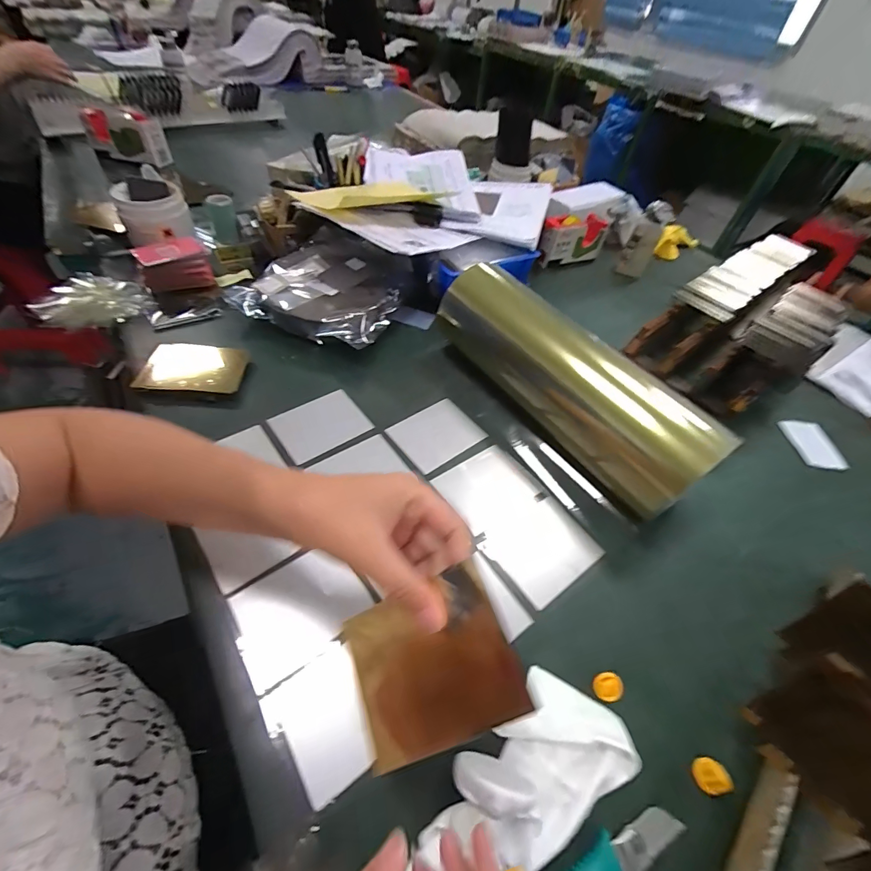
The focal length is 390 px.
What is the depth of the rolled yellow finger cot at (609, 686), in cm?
31.9
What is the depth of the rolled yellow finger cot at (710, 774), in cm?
28.9
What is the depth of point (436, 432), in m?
0.48
